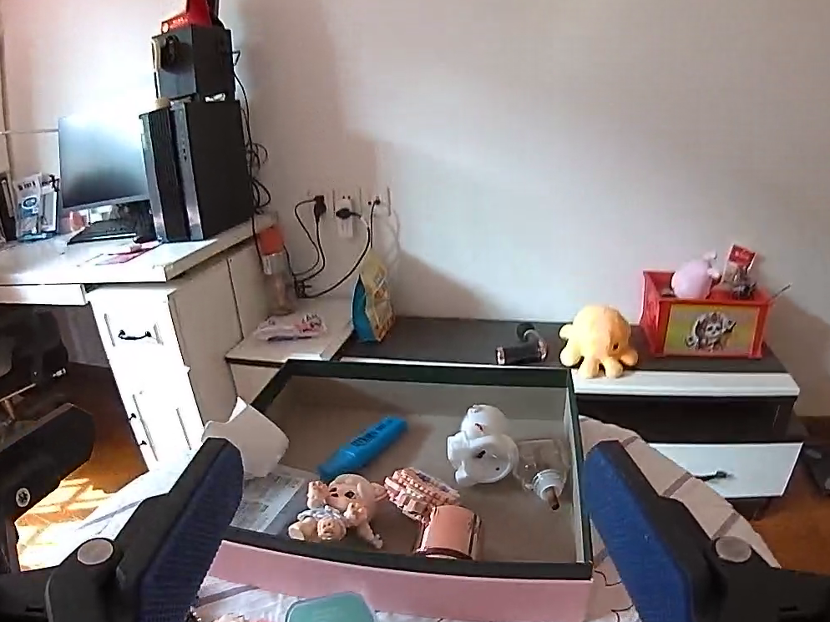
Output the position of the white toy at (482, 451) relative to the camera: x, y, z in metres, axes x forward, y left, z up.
(0.368, -0.054, -0.102)
